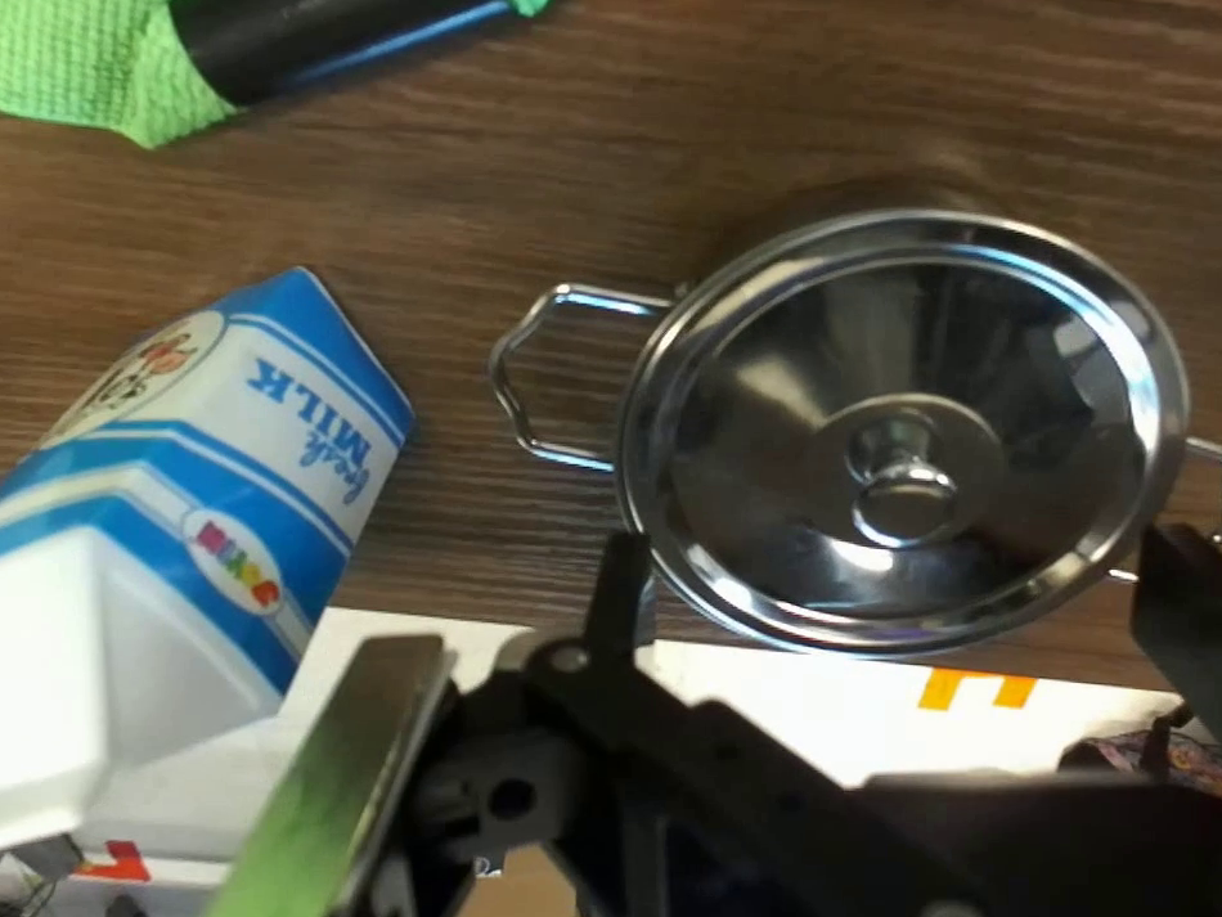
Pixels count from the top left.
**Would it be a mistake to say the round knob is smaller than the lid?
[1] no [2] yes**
[1]

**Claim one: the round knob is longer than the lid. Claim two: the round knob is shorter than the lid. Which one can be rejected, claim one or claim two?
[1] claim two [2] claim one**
[2]

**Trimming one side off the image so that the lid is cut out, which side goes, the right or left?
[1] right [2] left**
[1]

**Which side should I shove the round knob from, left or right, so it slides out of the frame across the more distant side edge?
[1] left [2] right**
[2]

